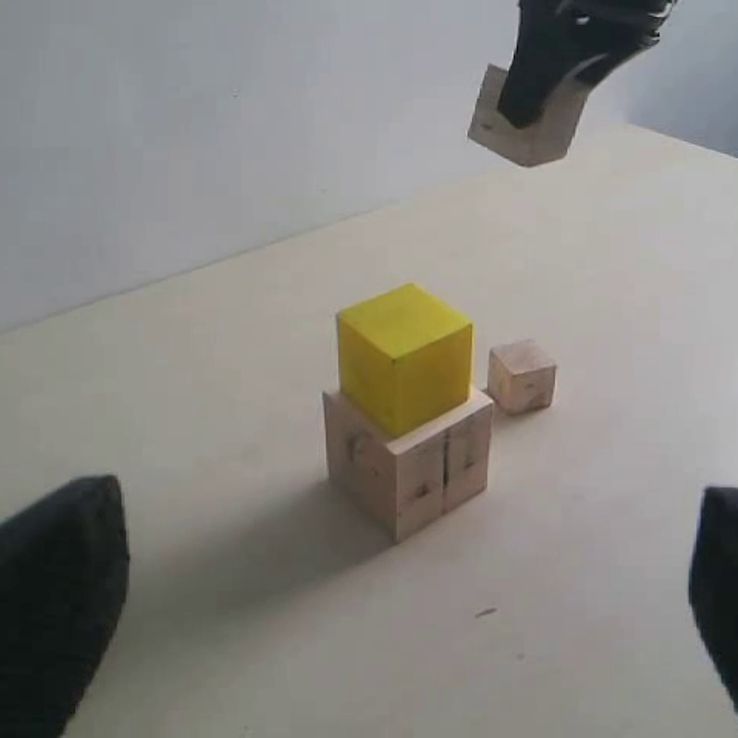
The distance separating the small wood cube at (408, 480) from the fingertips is 13.5 in.
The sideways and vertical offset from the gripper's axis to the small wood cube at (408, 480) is 0.1 in left and 6.8 in down.
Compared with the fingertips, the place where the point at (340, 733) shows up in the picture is lower.
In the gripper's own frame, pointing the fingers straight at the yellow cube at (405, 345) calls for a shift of 0.2 in left and 3.3 in down.
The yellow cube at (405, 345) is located 12.2 in from the end effector's fingertips.
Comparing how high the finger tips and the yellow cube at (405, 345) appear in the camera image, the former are lower.
